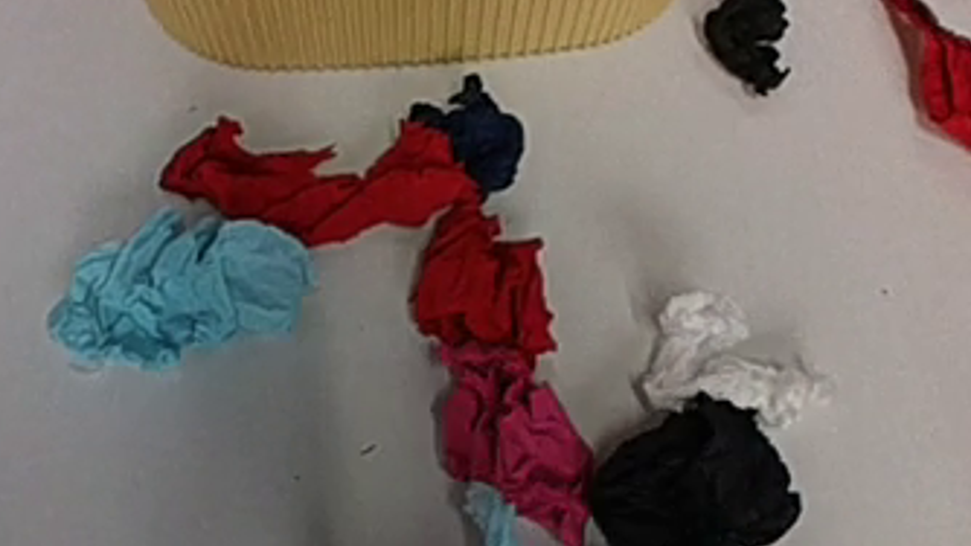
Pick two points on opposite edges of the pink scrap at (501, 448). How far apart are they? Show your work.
Real size ~ 4.0 cm
Edges: (443, 448), (588, 448)
Size in the image = 588 - 443 = 145 px
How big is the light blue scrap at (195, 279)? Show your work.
Real size ~ 7.7 cm
Edges: (47, 323), (304, 248)
Size in the image = sqrt((304 - 47)**2 + (323 - 248)**2) = 268 px
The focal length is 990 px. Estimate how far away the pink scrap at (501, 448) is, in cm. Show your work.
Distance from the camera = focal length * real size / size in the image = 990 * 4.0 / 145 = 27.3 cm
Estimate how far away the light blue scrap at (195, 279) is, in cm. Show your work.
Distance from the camera = focal length * real size / size in the image = 990 * 7.7 / 268 = 28.4 cm
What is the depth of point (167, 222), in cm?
26.9
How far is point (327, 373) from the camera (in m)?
0.28
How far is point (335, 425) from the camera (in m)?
0.28
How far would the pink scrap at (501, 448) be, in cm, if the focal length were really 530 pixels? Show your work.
Distance from the camera = focal length * real size / size in the image = 530 * 4.0 / 145 = 14.6 cm
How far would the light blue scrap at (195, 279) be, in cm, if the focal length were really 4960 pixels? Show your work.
Distance from the camera = focal length * real size / size in the image = 4960 * 7.7 / 268 = 142.5 cm
